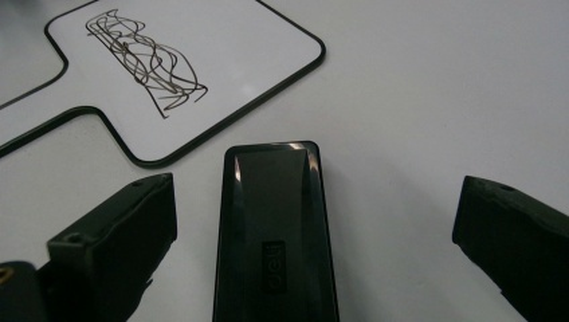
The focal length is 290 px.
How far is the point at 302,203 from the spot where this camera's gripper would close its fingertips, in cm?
2.5

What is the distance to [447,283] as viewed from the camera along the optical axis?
13.8 cm

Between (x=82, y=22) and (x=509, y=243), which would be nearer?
(x=509, y=243)

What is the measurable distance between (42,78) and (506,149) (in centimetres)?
33.2

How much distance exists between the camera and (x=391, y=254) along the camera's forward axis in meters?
0.146

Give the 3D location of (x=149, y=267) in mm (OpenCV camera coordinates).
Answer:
(-34, 27, 74)

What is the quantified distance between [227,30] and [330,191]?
6.41 inches

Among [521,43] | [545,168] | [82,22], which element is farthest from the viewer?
[82,22]

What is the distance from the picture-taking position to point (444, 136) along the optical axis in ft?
0.593

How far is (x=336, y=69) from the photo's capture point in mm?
214

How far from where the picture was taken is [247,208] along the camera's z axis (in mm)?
135

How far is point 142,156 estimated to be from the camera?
0.590 feet

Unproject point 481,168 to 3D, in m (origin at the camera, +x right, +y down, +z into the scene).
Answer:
(0.115, 0.004, 0.168)

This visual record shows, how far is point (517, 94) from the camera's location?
7.69 inches

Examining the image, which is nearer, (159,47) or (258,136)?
(258,136)

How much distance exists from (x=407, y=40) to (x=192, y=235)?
210mm

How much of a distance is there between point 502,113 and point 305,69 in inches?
5.25

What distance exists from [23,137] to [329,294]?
215mm

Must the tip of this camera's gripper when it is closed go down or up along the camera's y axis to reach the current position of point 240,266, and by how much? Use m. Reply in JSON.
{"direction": "down", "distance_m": 0.038}

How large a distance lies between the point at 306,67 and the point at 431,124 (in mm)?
93

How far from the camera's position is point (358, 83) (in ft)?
0.675

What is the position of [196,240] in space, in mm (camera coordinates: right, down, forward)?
(-46, 42, 154)

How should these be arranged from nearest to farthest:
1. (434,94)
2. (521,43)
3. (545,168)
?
(545,168)
(434,94)
(521,43)

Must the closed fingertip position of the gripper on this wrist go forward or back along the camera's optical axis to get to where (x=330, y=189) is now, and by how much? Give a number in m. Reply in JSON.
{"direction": "forward", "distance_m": 0.053}

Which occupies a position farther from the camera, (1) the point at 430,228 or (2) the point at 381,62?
(2) the point at 381,62

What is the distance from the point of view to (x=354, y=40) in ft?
0.751

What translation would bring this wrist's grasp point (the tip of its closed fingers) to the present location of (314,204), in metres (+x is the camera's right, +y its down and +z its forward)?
(0.005, 0.014, 0.021)
